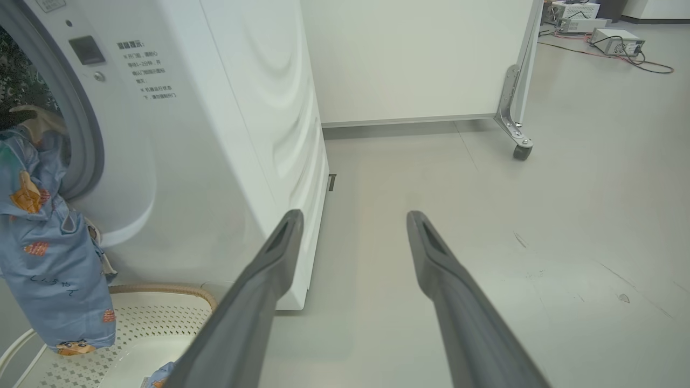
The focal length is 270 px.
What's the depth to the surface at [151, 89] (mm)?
212 mm.
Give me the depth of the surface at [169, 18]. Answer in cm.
18 cm.
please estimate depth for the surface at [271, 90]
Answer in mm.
364 mm.
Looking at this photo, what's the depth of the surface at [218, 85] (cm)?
24 cm.
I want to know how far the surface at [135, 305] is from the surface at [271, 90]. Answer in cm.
41 cm.
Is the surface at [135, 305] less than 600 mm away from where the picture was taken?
Yes.
